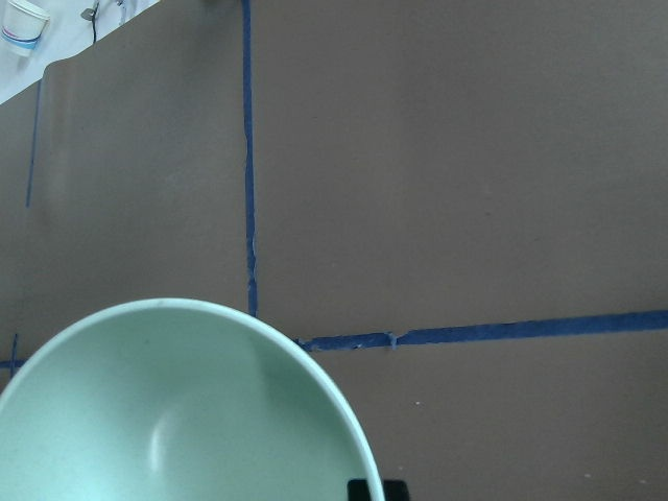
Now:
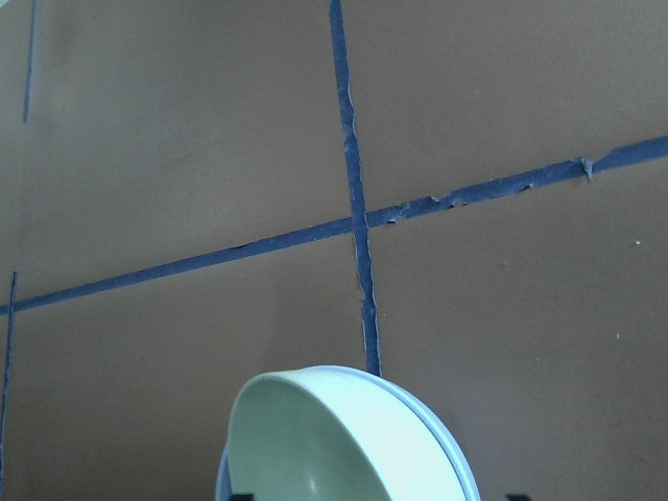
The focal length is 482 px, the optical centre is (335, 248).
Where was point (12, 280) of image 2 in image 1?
[13, 340]
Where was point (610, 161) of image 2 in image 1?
[407, 338]
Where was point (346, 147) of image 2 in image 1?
[248, 287]
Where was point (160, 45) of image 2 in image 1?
[128, 167]
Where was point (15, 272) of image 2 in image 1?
[16, 334]
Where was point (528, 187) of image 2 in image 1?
[358, 346]
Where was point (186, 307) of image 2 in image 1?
hidden
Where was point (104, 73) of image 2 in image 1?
[87, 180]
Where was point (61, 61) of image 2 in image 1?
[55, 159]
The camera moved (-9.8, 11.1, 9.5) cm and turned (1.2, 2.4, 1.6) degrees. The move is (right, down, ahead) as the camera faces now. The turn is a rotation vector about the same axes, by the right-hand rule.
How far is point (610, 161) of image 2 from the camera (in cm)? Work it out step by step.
Match in image 1: (407, 338)
Lens distortion: small
Corrected for the turn = (407, 338) rotated by (-1.2, -2.4, -1.6) degrees = (389, 346)
Parallax in x = 389 - 610 = -221 px
Pixels from centre = 389 - 335 = 54 px
Depth = (focal length · move right - pixels from centre · move ahead) / parallax = (482 · (-9.8) - 54 · 9.5) / (-221) = (-4723.6 - 513) / (-221) = -5236.6 / (-221) = 23.7 cm
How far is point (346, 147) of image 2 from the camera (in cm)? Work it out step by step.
Match in image 1: (248, 287)
Lens distortion: small
Corrected for the turn = (248, 287) rotated by (-1.2, -2.4, -1.6) degrees = (228, 300)
Parallax in y = 300 - 147 = 153 px
Pixels from centre = 300 - 248 = 52 px
Depth = (focal length · move down - pixels from centre · move ahead) / parallax = (482 · 11.1 - 52 · 9.5) / 153 = (5350.2 - 494) / 153 = 4856.2 / 153 = 31.7 cm
